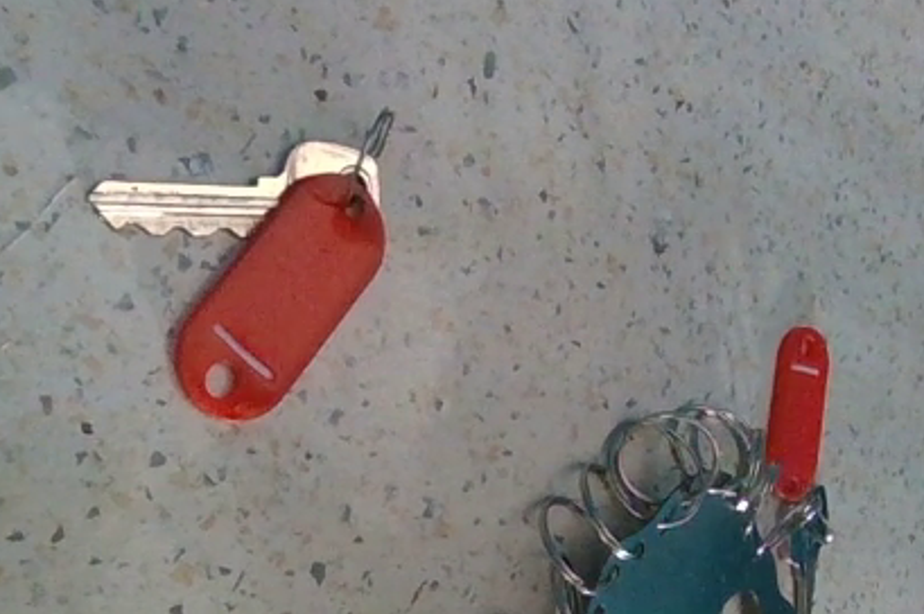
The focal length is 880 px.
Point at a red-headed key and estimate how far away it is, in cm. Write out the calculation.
Position in the image: (794, 411)
Opposite edges: (787, 502), (806, 327)
Size in pixels = sqrt((806 - 787)**2 + (502 - 327)**2) = 176 px
Physical size ~ 5.0 cm
Distance from the camera = focal length * physical size / size in pixels = 880 * 5.0 / 176 = 25.0 cm
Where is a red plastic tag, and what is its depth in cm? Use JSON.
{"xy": [281, 303], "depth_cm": 15.0}
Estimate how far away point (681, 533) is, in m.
0.213
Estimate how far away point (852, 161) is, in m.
0.257
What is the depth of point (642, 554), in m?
0.203
